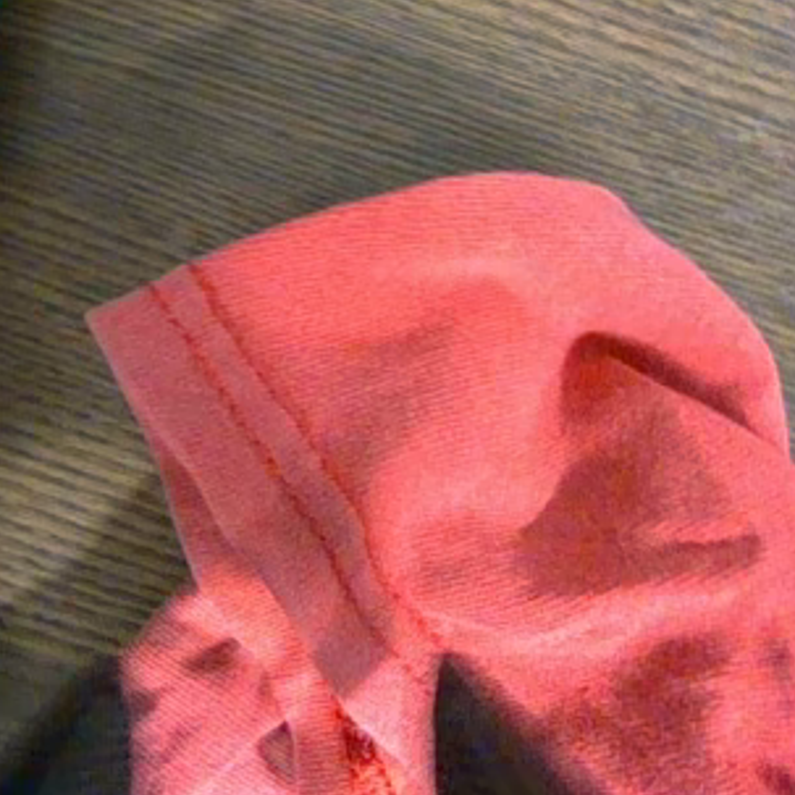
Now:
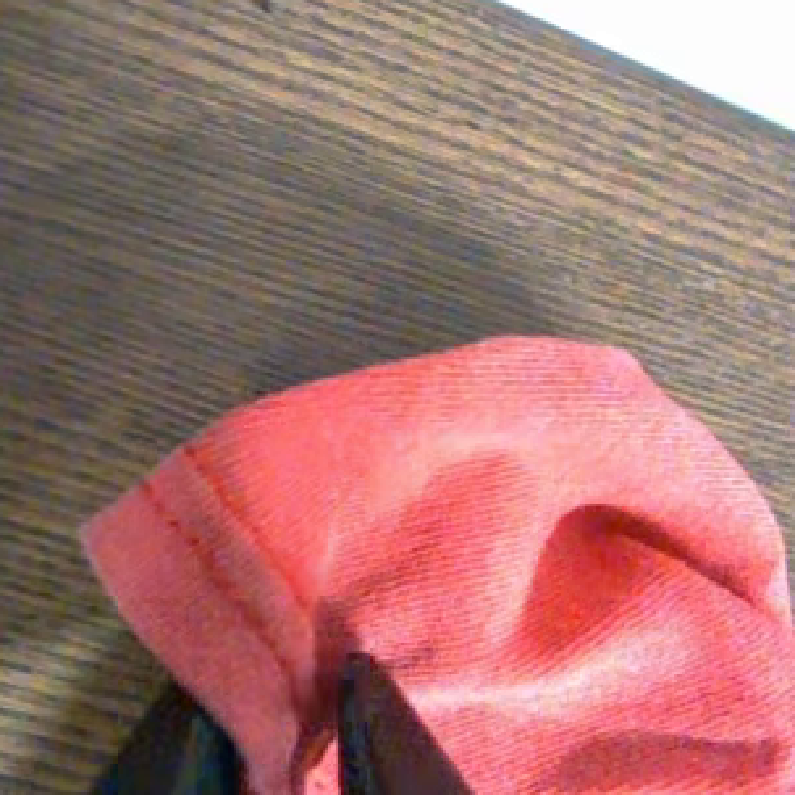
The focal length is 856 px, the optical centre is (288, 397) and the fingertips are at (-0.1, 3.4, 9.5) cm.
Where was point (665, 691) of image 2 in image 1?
[653, 497]
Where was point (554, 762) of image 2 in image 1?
[552, 568]
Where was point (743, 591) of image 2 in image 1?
[732, 409]
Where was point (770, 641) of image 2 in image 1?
[751, 451]
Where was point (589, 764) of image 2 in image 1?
[584, 569]
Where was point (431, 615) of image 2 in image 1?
[423, 424]
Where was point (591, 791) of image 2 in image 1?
[587, 593]
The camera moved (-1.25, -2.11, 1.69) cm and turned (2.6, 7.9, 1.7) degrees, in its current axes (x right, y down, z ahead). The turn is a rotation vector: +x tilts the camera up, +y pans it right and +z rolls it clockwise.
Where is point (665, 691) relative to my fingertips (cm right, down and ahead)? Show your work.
Same point in image 1: (653, 497)
Lens distortion: small
Without the rotation = (653, 497) rotated by (-2.6, -7.9, -1.7) degrees = (525, 522)
Parallax in y = 522 - 691 = -169 px
Pixels from centre = 522 - 397 = 125 px
Depth = (focal length * move down - pixels from centre * move ahead) / parallax = (856 * (-2.11) - 125 * 1.69) / (-169) = (-1806.16 - 211.25) / (-169) = -2017.41 / (-169) = 11.9 cm
Right of the camera = (x - centre x) * depth / focal length = (665 - 288) * 11.9 / 856 = 5.2 cm
Down from the camera = (y - centre y) * depth / focal length = (691 - 397) * 11.9 / 856 = 4.1 cm
From the fingertips = (right, down, depth) - fingertips = (5.2, 4.1, 11.9) - (-0.1, 3.4, 9.5) = (5.3, 0.7, 2.4) cm
Between the fingers? no
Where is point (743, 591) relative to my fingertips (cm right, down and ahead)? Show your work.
Same point in image 1: (732, 409)
Lens distortion: small
Without the rotation = (732, 409) rotated by (-2.6, -7.9, -1.7) degrees = (593, 435)
Parallax in y = 435 - 591 = -156 px
Pixels from centre = 435 - 397 = 38 px
Depth = (focal length * move down - pixels from centre * move ahead) / parallax = (856 * (-2.11) - 38 * 1.69) / (-156) = (-1806.16 - 64.22) / (-156) = -1870.38 / (-156) = 12.0 cm
Right of the camera = (x - centre x) * depth / focal length = (743 - 288) * 12.0 / 856 = 6.4 cm
Down from the camera = (y - centre y) * depth / focal length = (591 - 397) * 12.0 / 856 = 2.7 cm
From the fingertips = (right, down, depth) - fingertips = (6.4, 2.7, 12.0) - (-0.1, 3.4, 9.5) = (6.5, -0.7, 2.5) cm
Between the fingers? no
